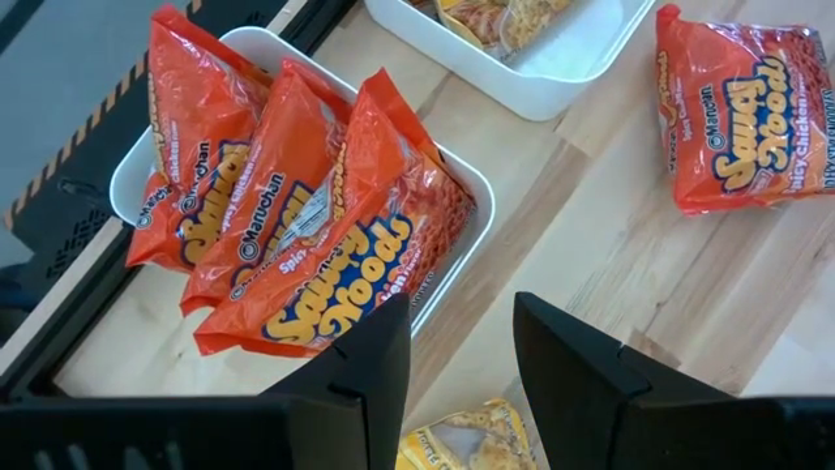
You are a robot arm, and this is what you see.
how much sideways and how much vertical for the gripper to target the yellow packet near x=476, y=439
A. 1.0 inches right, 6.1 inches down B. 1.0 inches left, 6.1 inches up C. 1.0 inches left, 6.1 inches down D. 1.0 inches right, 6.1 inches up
A. 1.0 inches right, 6.1 inches down
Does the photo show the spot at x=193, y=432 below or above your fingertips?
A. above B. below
B. below
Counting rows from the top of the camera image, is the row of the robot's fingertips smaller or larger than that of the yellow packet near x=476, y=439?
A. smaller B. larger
A. smaller
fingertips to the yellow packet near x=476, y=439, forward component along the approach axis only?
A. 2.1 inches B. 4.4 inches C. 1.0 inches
B. 4.4 inches
